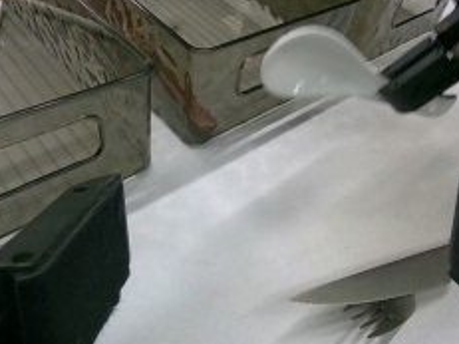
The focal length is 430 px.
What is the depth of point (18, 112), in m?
0.184
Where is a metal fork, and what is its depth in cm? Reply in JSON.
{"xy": [384, 315], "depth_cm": 23.2}
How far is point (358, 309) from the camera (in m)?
0.233
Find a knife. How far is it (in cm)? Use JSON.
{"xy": [416, 273], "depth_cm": 23.6}
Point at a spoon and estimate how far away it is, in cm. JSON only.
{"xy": [316, 66], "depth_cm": 23.6}
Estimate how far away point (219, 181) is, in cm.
27.8
